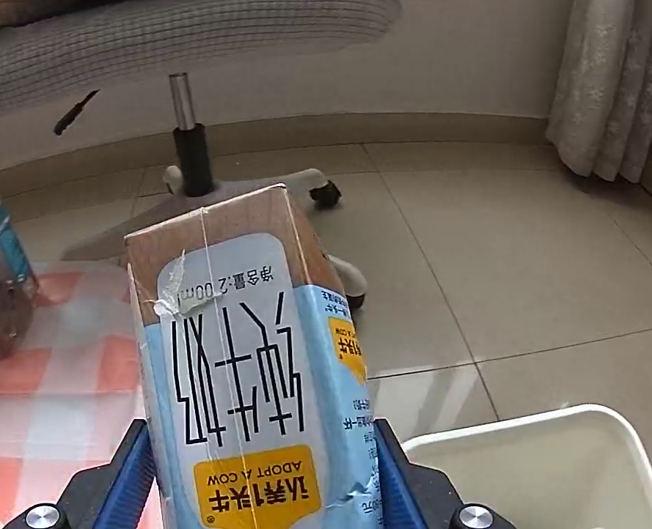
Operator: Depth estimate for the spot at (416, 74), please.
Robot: Roughly 114.7 cm.
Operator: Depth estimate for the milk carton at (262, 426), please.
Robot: Roughly 9.1 cm.
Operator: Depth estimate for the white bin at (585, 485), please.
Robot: Roughly 31.5 cm.
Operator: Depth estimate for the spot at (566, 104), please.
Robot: Roughly 105.7 cm.
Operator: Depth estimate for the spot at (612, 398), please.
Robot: Roughly 61.6 cm.
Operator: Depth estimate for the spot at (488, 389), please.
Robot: Roughly 63.2 cm.
